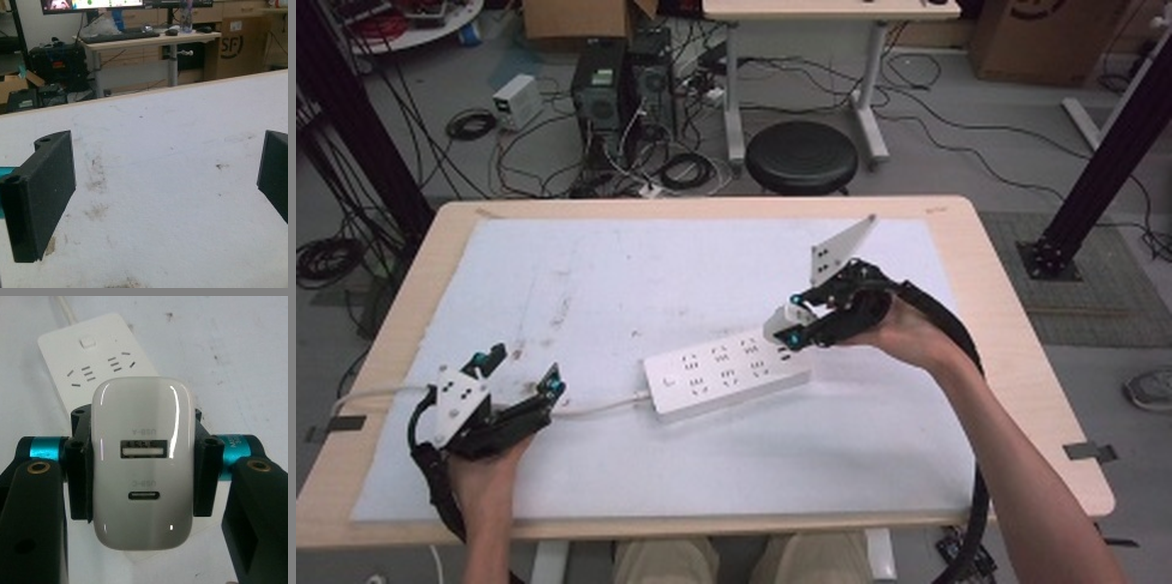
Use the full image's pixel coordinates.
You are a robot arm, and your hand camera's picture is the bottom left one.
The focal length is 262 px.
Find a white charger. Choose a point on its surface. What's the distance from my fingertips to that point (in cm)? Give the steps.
Where the fingertips would meet: at (133, 454), depth ≈ 11.2 cm
White charger: at (141, 470), depth ≈ 9.0 cm
Ahead = object depth − fingertip depth = 9.0 − 11.2 = -2.2 cm
Right of the fingertips ≈ 0.1 cm
Down from the fingertips ≈ 0.4 cm
Distance = √(ahead² + right² + down²) = √((-2.2)² + 0.1² + 0.4²) = 2.2 cm
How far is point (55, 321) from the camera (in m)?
0.293
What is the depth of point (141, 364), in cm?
23.3
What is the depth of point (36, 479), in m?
0.071
